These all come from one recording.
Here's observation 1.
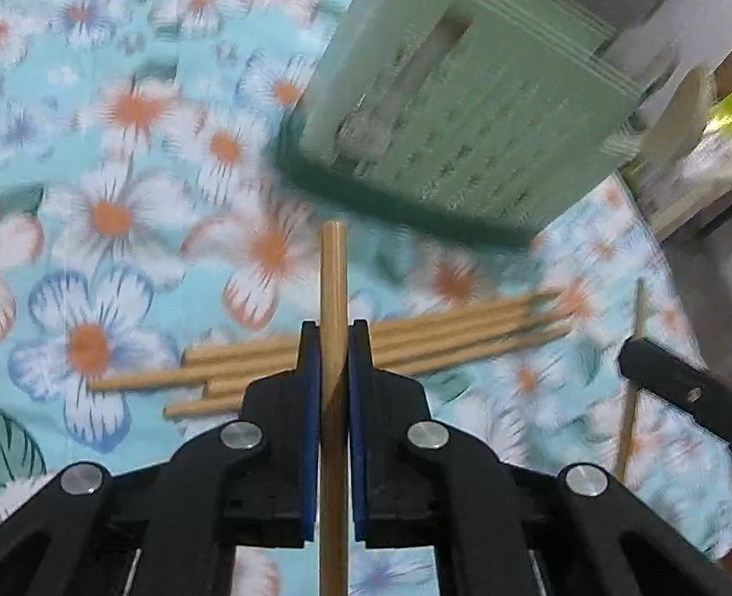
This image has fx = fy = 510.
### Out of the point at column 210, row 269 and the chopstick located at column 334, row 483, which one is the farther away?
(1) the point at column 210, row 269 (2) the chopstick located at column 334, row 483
1

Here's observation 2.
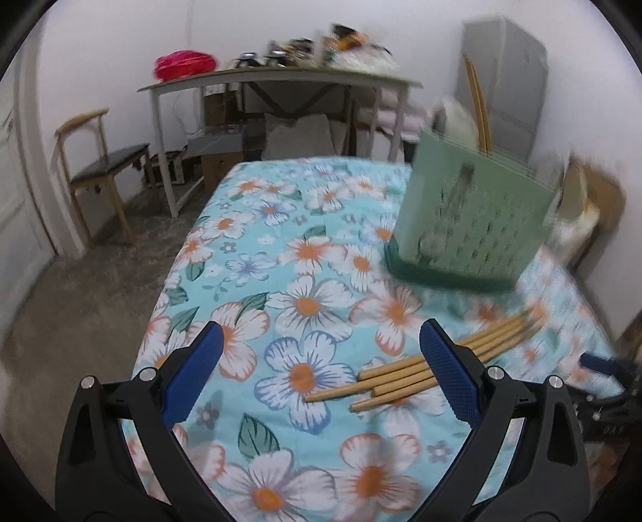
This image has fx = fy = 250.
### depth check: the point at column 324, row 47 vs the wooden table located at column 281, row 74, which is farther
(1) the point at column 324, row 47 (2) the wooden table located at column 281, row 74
1

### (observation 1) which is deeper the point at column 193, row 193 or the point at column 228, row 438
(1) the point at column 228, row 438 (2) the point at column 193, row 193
2

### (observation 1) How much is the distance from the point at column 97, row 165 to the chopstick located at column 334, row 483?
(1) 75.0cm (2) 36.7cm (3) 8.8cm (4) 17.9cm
4

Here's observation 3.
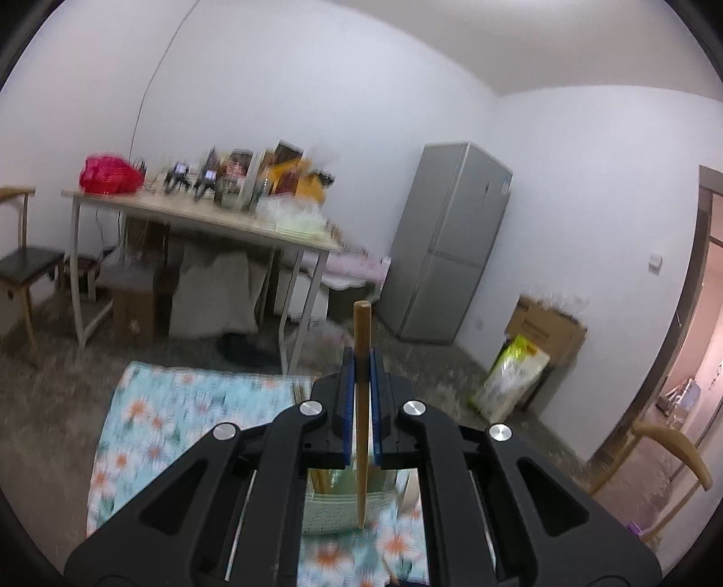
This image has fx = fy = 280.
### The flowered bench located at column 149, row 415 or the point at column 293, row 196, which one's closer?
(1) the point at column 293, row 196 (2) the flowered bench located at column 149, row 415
2

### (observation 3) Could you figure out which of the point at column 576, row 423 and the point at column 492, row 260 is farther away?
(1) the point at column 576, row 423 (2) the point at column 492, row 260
2

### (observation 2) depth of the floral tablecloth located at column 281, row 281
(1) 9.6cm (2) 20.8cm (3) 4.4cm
2

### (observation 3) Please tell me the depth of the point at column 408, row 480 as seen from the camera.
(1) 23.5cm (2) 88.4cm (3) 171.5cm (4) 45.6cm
1

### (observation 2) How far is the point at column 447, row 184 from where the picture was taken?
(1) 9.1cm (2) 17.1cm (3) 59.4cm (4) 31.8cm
2

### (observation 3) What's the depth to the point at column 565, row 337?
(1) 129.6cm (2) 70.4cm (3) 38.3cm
1

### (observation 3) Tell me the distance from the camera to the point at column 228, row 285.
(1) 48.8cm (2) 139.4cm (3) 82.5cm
2

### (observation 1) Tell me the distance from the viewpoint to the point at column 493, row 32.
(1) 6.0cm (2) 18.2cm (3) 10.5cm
2

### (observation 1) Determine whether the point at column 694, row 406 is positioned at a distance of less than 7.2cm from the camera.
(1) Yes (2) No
2

